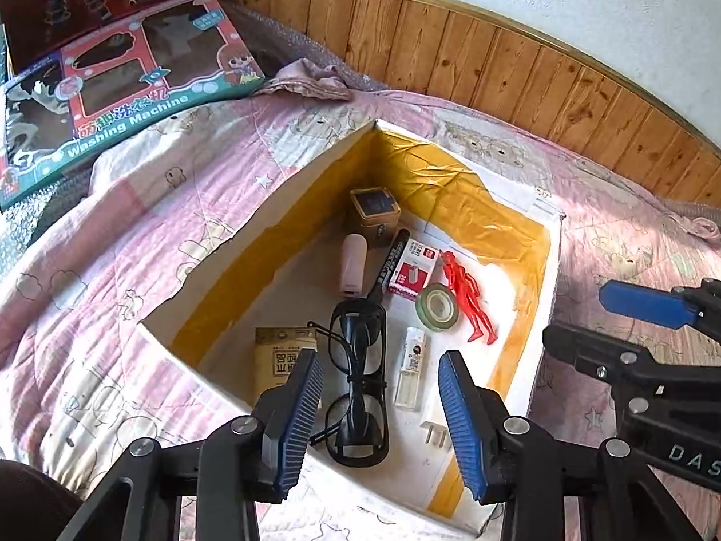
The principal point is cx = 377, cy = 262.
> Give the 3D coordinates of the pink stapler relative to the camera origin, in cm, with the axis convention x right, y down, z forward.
(-2.4, -0.4, 34.5)
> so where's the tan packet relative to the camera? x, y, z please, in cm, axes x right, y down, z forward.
(-8.0, 7.7, 27.4)
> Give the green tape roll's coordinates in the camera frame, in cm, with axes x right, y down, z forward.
(5.9, 4.0, 35.3)
